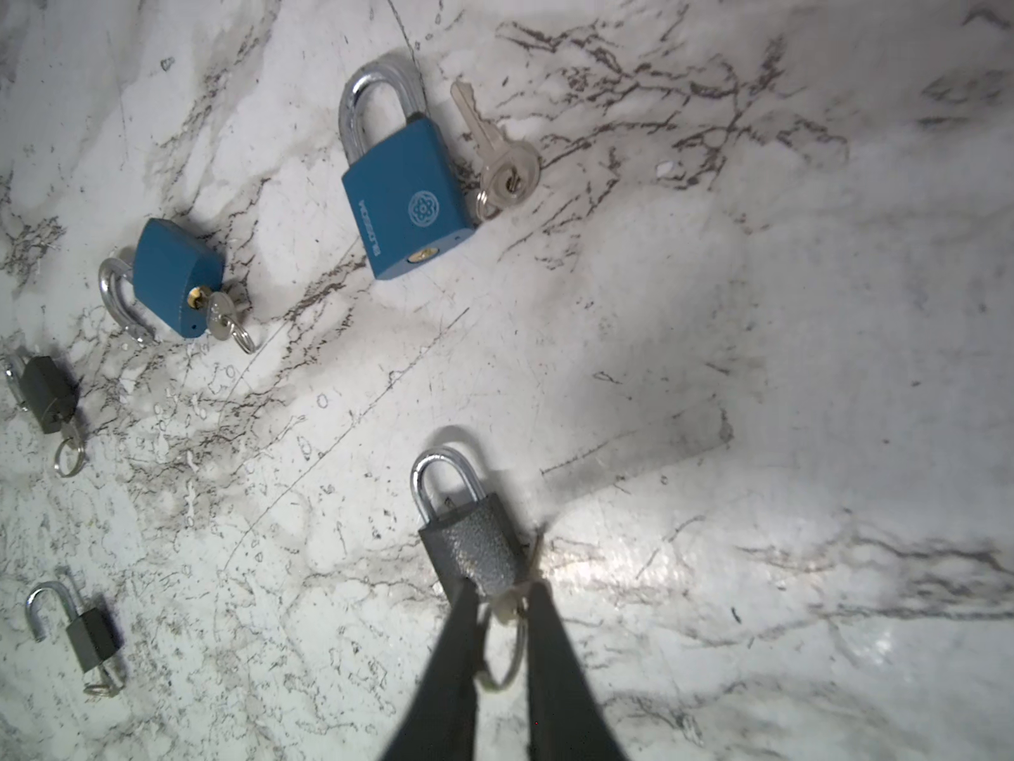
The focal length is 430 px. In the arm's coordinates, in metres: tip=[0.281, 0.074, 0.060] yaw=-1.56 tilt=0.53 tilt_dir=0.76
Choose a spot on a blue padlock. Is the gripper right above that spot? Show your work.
Blue padlock: at (404, 191)
Going straight down, the gripper lands at: (558, 515)
Offset right in the picture ≈ -0.045 m
Offset up in the picture ≈ 0.097 m
Picture right, in the arm's axes = (cos(yaw), sin(yaw)) = (cos(-1.56), sin(-1.56)) = (0.011, -1.000)
Picture up, in the arm's axes = (-sin(yaw), cos(yaw)) = (1.000, 0.011)
Move = offset right · picture right + offset up · picture up = -0.045 · (0.011, -1.000) + 0.097 · (1.000, 0.011) = (0.097, 0.046) m
Goal = tip + move = (0.281, 0.074) + (0.097, 0.046) = (0.378, 0.120) m
Length of the move = √(0.097² + 0.046²) = 0.107 m
Lined up (within 0.02 m)? 0.107 ≥ 0.02, so no
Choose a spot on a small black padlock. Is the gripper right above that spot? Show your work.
Small black padlock: at (471, 543)
Going straight down, the gripper lands at: (558, 515)
Offset right in the picture ≈ -0.026 m
Offset up in the picture ≈ -0.008 m
Picture right, in the arm's axes = (cos(yaw), sin(yaw)) = (cos(-1.56), sin(-1.56)) = (0.011, -1.000)
Picture up, in the arm's axes = (-sin(yaw), cos(yaw)) = (1.000, 0.011)
Move = offset right · picture right + offset up · picture up = -0.026 · (0.011, -1.000) + (-0.008) · (1.000, 0.011) = (-0.008, 0.026) m
Goal = tip + move = (0.281, 0.074) + (-0.008, 0.026) = (0.273, 0.100) m
Length of the move = √((-0.008)² + 0.026²) = 0.027 m
Lined up (within 0.02 m)? 0.027 ≥ 0.02, so no
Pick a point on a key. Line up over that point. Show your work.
Key: at (205, 299)
Going straight down, the gripper lands at: (558, 515)
Offset right in the picture ≈ -0.152 m
Offset up in the picture ≈ 0.070 m
Picture right, in the arm's axes = (cos(yaw), sin(yaw)) = (cos(-1.56), sin(-1.56)) = (0.011, -1.000)
Picture up, in the arm's axes = (-sin(yaw), cos(yaw)) = (1.000, 0.011)
Move = offset right · picture right + offset up · picture up = -0.152 · (0.011, -1.000) + 0.070 · (1.000, 0.011) = (0.068, 0.153) m
Goal = tip + move = (0.281, 0.074) + (0.068, 0.153) = (0.349, 0.227) m
Length of the move = √(0.068² + 0.153²) = 0.167 m
Lined up already (within 0.02 m)? 0.167 ≥ 0.02, so no
